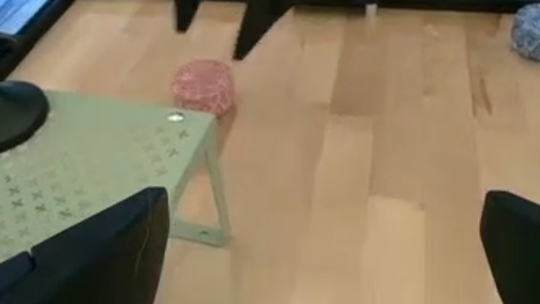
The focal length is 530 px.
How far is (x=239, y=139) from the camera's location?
52.4 centimetres

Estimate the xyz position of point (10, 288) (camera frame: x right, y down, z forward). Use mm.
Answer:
(-32, 16, 65)

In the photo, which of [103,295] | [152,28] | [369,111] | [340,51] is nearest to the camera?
[103,295]

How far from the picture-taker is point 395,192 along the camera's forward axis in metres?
0.464

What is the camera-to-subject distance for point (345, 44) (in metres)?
0.622

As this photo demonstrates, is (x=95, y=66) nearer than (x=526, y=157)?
No

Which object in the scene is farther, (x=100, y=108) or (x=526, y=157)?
(x=526, y=157)

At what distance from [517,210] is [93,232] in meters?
0.073

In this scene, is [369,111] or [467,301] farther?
[369,111]

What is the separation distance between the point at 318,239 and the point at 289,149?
0.349ft

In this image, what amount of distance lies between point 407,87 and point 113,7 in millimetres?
420

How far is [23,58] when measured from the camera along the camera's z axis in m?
0.650

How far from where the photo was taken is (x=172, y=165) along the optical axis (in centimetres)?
31.7

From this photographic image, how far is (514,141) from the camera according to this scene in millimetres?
496

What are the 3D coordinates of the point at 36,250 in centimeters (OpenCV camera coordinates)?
(-3.3, 1.4, 7.6)

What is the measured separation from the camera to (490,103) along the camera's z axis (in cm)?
53.4

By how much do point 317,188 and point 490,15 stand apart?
349 millimetres

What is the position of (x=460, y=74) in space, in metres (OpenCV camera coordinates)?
(0.208, -0.085, 0.568)

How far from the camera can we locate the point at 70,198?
0.305m

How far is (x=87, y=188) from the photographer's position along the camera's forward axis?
309mm

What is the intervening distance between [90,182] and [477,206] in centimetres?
31.2

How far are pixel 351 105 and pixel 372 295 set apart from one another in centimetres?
21.4

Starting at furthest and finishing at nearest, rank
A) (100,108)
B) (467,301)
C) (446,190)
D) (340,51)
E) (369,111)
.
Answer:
(340,51)
(369,111)
(446,190)
(467,301)
(100,108)
